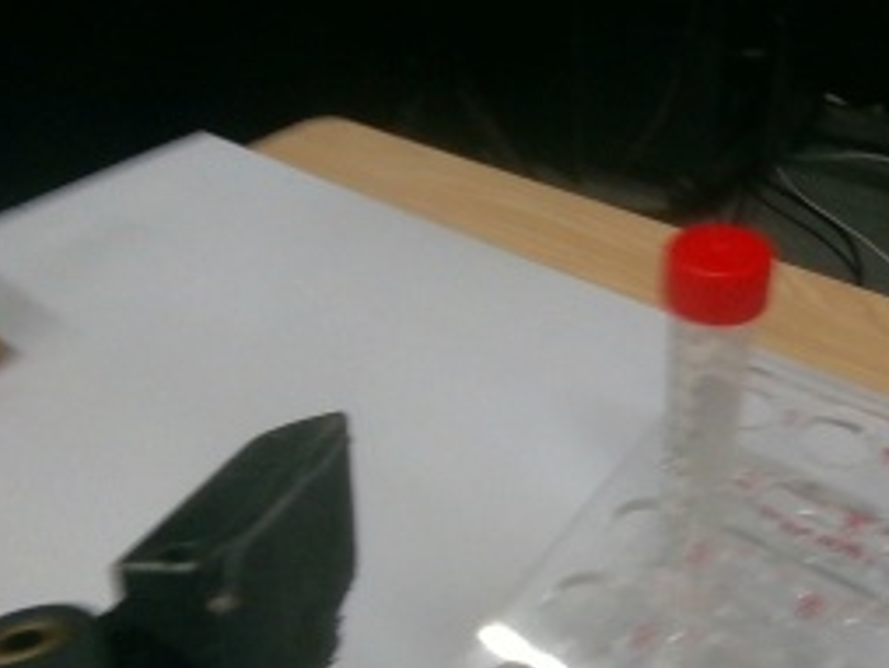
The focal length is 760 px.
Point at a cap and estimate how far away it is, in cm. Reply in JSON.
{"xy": [719, 257], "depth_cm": 14.0}
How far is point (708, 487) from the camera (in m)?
0.171
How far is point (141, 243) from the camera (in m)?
0.410
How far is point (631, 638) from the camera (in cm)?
14.7
